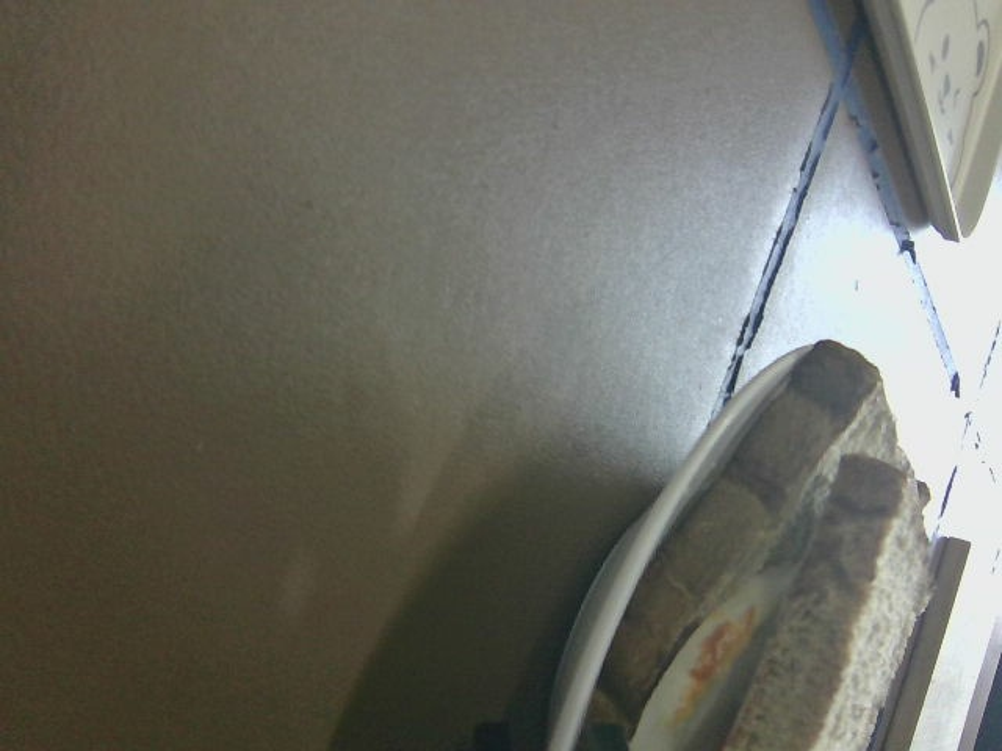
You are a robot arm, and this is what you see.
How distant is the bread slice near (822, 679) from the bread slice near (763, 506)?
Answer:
About 0.036 m
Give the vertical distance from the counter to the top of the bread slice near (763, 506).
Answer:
About 0.051 m
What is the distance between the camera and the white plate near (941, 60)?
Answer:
About 0.313 m
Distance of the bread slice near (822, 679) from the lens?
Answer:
About 0.139 m
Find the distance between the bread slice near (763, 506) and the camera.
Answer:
About 0.159 m
